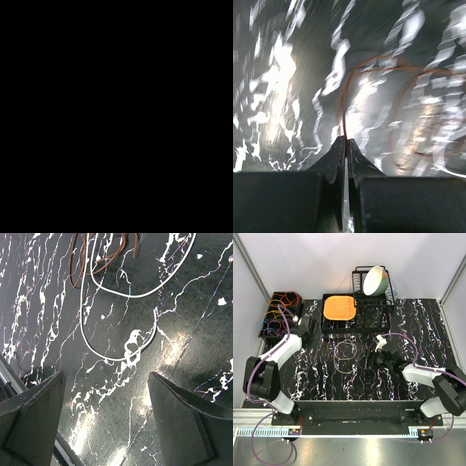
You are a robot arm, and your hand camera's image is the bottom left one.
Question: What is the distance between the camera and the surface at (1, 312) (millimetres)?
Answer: 456 mm, roughly.

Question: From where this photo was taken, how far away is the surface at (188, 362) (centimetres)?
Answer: It's about 18.1 cm away.

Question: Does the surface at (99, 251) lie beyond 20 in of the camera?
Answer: no

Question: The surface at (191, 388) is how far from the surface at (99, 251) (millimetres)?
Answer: Roughly 208 mm in a straight line.

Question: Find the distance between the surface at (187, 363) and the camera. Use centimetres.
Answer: Somewhere near 18.2 cm.

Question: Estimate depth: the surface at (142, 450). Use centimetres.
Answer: Its depth is about 20.7 cm.

